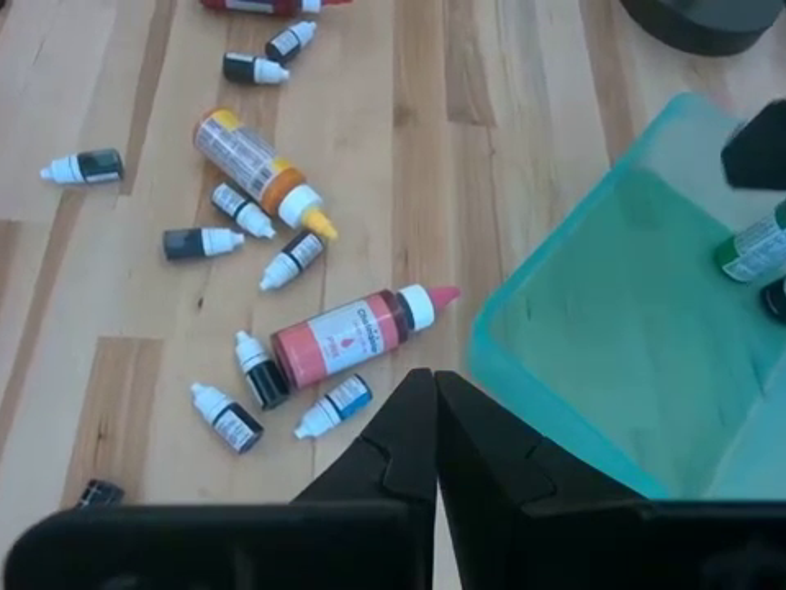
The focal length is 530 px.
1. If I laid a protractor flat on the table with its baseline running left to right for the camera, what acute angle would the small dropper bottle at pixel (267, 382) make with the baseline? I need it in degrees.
59
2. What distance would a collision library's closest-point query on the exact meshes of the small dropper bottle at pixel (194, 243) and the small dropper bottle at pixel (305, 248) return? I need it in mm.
25
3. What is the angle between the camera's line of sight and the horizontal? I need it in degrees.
65
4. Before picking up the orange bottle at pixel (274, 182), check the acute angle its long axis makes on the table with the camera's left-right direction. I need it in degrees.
40
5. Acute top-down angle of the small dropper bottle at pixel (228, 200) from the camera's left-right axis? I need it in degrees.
34
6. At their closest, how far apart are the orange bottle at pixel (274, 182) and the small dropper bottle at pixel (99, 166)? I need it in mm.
49
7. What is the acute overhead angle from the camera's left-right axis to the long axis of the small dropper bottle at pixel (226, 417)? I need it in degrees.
42
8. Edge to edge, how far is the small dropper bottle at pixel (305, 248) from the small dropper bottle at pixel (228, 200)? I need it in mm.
14
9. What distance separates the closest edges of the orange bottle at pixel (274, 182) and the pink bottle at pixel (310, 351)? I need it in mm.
51
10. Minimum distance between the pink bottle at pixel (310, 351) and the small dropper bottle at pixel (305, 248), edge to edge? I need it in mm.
37
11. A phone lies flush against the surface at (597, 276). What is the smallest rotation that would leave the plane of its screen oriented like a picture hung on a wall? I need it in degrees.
90
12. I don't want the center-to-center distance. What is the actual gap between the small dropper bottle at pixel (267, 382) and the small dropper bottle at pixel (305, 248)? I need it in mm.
30
